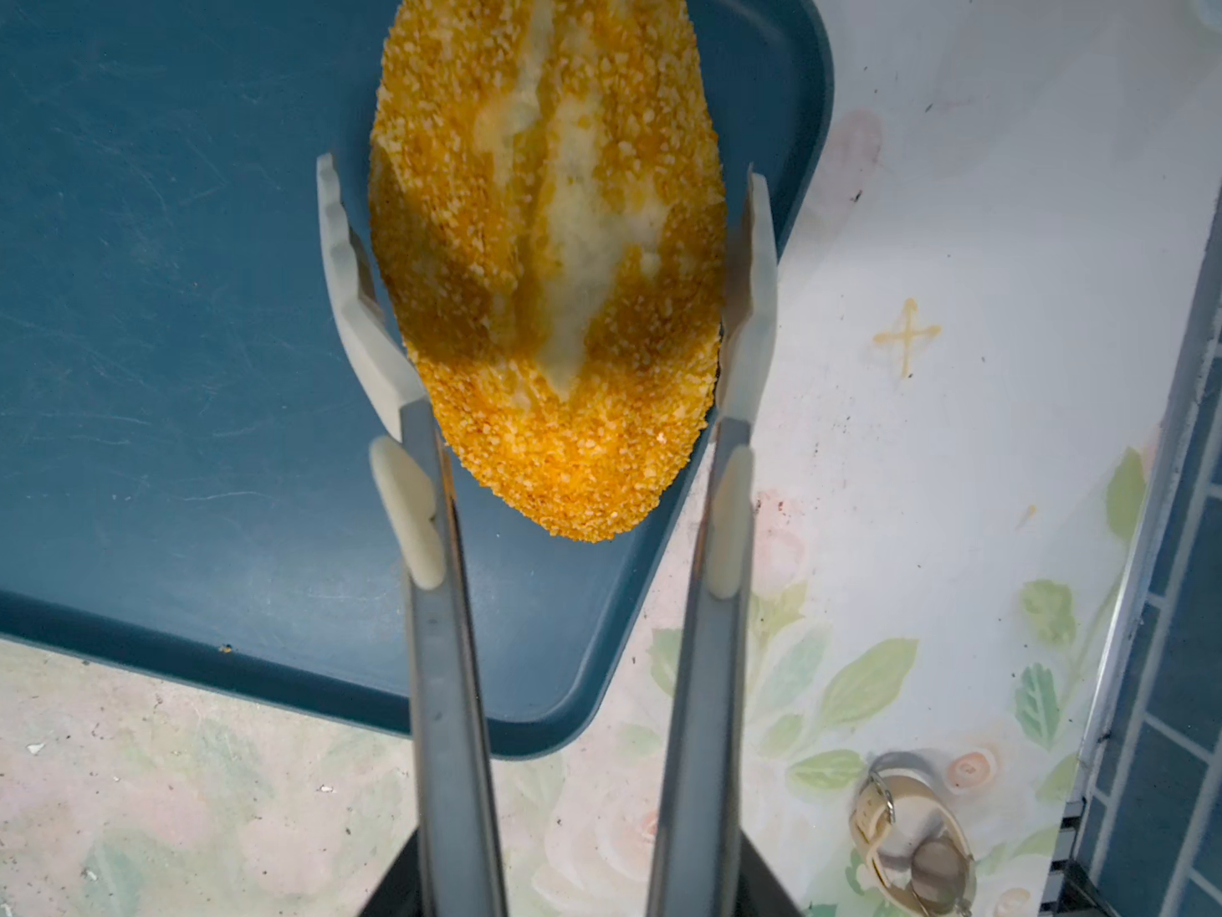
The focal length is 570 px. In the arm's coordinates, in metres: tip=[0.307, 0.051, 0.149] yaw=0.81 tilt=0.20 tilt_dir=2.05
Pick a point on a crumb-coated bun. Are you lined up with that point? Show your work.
Crumb-coated bun: at (534, 453)
Spot straight below the gripper: (539, 564)
Offset right in the picture ≈ -0.002 m
Offset up in the picture ≈ 0.049 m
Picture right, in the arm's axes = (cos(yaw), sin(yaw)) = (cos(0.81), sin(0.81)) = (0.689, 0.724)
Picture up, in the arm's axes = (-sin(yaw), cos(yaw)) = (-0.724, 0.689)
Move = offset right · picture right + offset up · picture up = -0.002 · (0.689, 0.724) + 0.049 · (-0.724, 0.689) = (-0.037, 0.032) m
Target = tip + move = (0.307, 0.051) + (-0.037, 0.032) = (0.270, 0.083) m
Distance to move = √((-0.037)² + 0.032²) = 0.049 m
Lined up (within 0.02 m)? 0.049 ≥ 0.02, so no
